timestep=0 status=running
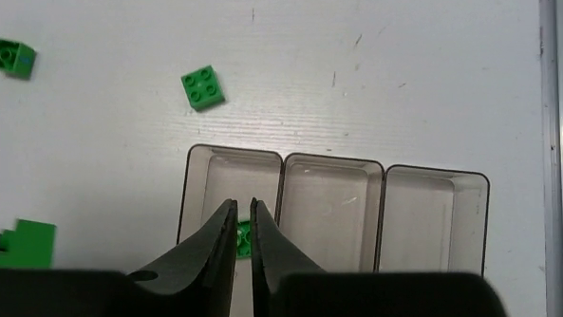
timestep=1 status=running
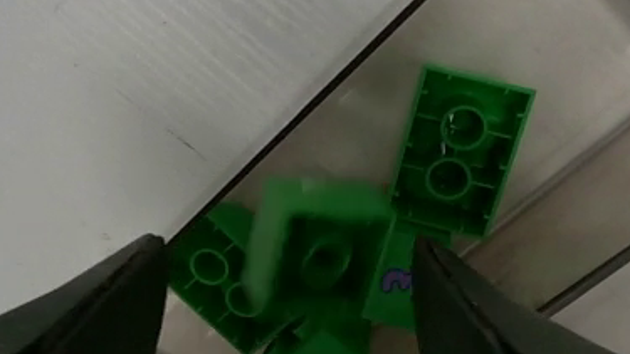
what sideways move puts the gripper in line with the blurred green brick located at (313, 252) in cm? right by 0.5
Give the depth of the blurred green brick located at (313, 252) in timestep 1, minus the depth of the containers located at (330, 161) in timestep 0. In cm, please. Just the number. -14.8
